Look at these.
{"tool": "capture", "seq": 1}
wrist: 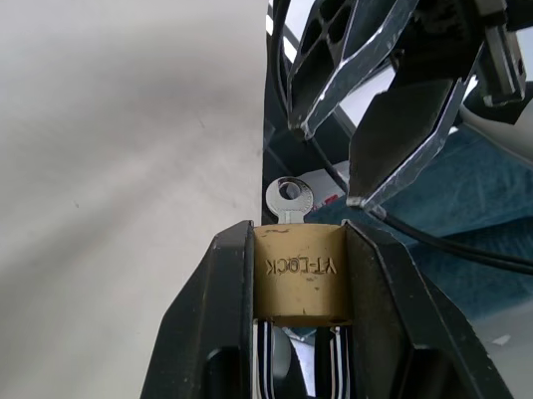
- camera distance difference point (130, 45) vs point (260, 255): 209 mm
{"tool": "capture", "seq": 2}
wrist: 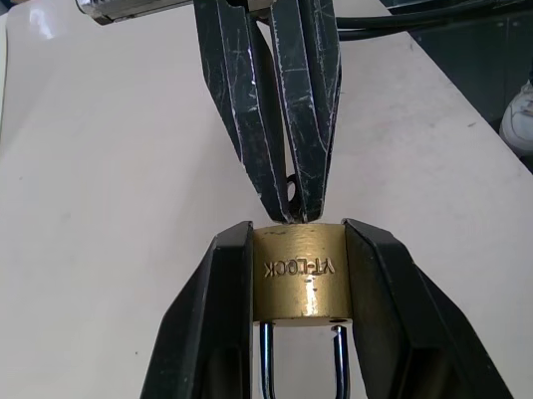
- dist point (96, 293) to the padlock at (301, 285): 224 mm
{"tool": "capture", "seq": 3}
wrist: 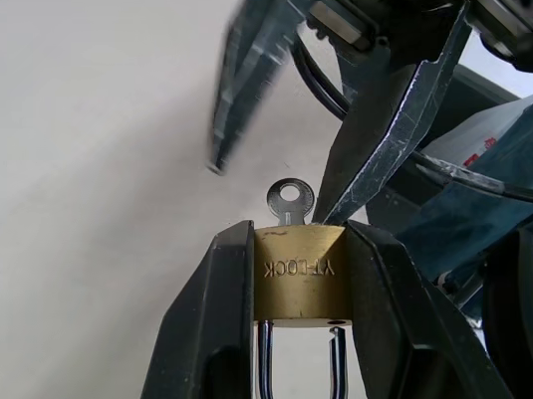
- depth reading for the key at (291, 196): 107 mm
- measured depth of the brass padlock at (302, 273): 92 mm
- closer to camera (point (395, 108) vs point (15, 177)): point (395, 108)
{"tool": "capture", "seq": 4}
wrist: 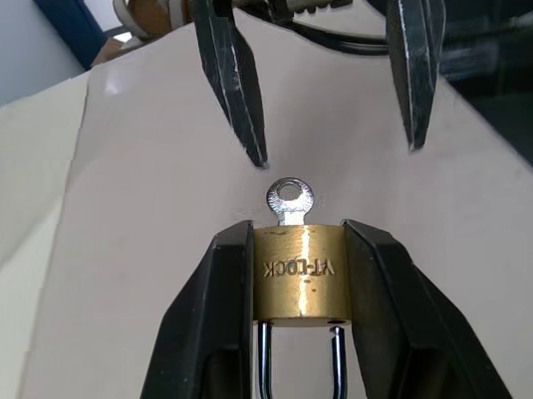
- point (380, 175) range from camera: 294 mm
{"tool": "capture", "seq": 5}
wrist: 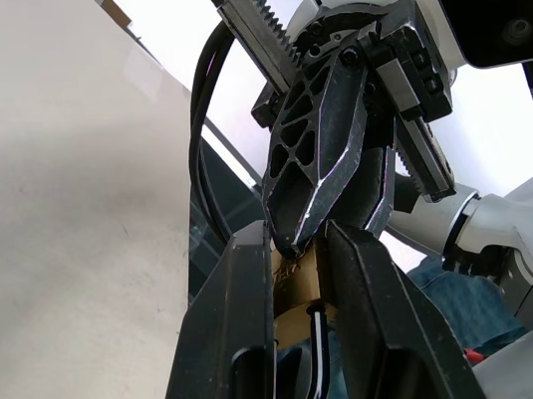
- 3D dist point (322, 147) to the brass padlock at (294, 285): 34 mm
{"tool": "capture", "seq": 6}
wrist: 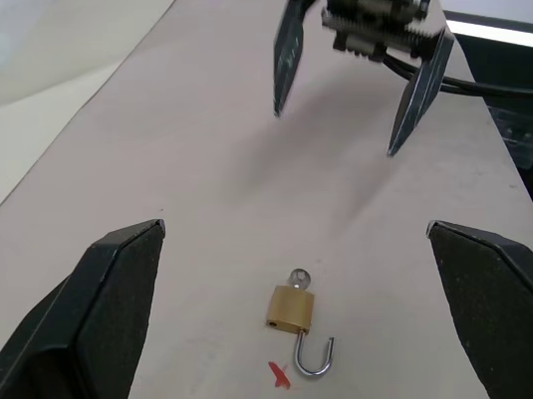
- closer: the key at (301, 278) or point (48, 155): the key at (301, 278)
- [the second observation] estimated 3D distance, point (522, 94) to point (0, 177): 1008 mm
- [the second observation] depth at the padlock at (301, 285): 89 mm
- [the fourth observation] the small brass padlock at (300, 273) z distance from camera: 91 mm
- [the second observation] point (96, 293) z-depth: 268 mm
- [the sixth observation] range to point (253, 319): 211 mm
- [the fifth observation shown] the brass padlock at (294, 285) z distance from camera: 85 mm
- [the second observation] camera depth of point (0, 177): 369 mm
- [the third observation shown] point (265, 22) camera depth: 95 mm
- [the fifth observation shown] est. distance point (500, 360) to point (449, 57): 199 mm
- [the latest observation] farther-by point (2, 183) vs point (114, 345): 227 mm
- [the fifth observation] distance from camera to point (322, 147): 96 mm
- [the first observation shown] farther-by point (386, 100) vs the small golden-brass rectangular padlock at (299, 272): 49 mm
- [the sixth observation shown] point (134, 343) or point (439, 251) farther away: point (439, 251)
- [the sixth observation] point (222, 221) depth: 262 mm
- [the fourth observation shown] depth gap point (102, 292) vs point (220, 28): 177 mm
